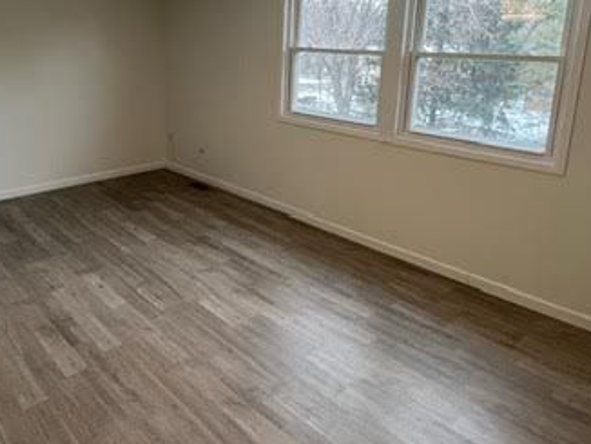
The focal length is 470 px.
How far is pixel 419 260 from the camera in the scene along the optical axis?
3493 millimetres

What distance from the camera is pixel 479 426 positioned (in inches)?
85.8

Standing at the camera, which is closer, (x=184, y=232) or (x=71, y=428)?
(x=71, y=428)

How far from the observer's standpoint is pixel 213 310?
2834 mm

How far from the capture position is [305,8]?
374 centimetres

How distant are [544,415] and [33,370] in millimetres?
2310

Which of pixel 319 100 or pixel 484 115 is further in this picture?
pixel 319 100

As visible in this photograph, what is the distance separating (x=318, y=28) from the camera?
3.70 metres

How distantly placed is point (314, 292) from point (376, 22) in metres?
1.98

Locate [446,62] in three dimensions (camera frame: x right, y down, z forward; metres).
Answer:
(0.99, -1.08, 3.03)

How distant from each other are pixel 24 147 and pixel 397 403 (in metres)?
3.99

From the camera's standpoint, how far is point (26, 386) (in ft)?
7.17

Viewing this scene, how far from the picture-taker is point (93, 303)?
2.82 metres

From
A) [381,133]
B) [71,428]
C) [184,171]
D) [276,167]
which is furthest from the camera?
[184,171]

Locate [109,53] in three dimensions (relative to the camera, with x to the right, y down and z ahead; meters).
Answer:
(-1.98, -1.80, 4.60)

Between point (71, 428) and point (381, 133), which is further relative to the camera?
point (381, 133)

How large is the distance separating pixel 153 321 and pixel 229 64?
2.70 meters

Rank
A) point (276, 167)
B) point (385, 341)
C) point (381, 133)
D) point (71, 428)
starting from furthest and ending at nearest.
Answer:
point (276, 167)
point (381, 133)
point (385, 341)
point (71, 428)

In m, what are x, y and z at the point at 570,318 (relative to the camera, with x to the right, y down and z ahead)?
(1.56, 0.51, 2.93)

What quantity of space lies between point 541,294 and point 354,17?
2268 mm

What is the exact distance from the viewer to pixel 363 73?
3484 mm

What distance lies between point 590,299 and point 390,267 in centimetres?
117

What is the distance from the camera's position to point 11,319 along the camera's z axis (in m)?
2.62
